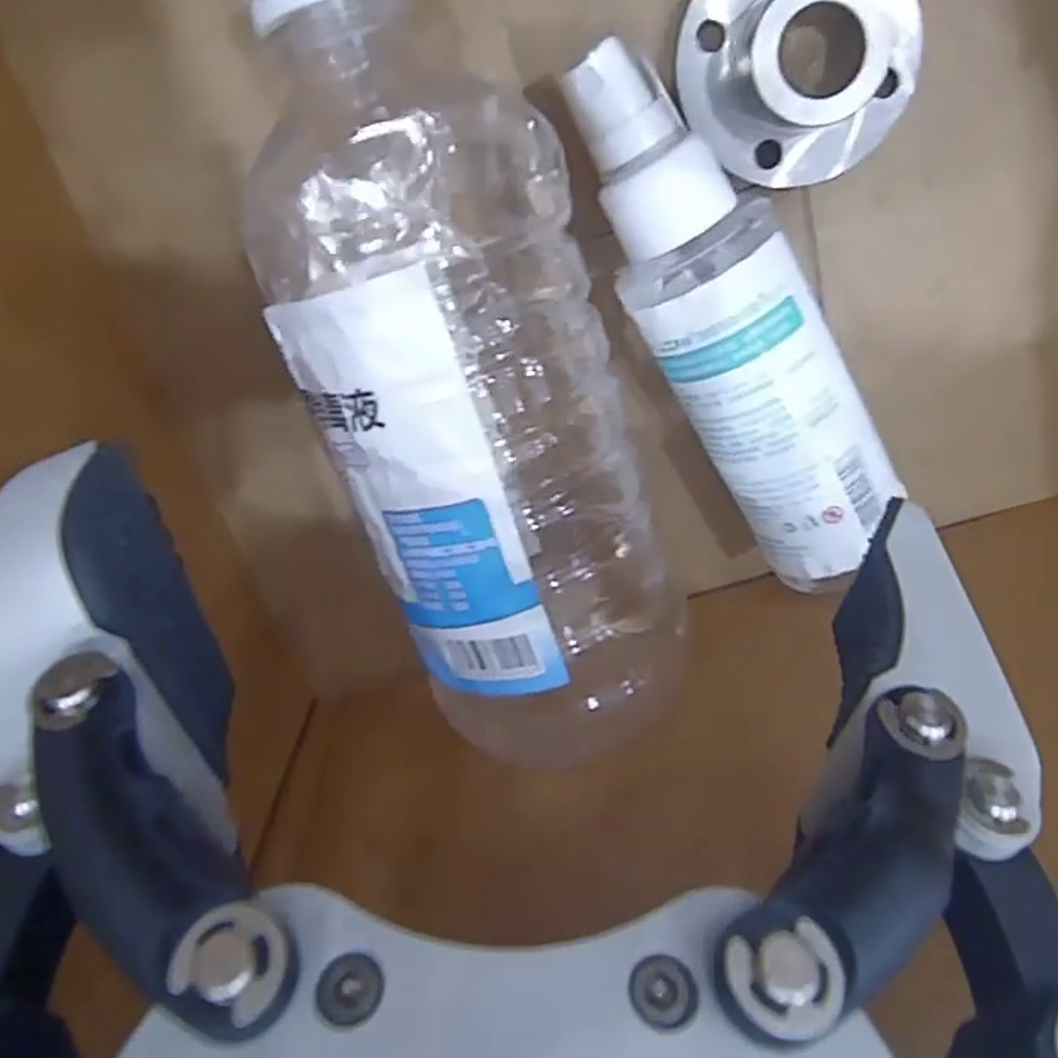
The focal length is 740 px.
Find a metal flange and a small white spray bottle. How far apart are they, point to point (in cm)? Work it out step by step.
Metal flange: at (803, 31), depth: about 16.0 cm
Small white spray bottle: at (713, 285), depth: about 15.5 cm
Offset in the image plane: about 6.3 cm
Depth offset = 16.0 - 15.5 = 0.5 cm
Straight-line distance = sqrt(offset in the image plane^2 + depth offset^2) = sqrt(6.3^2 + 0.5^2) = 6.3 cm
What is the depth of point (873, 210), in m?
0.189
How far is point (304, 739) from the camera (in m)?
0.224
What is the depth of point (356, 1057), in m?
0.055
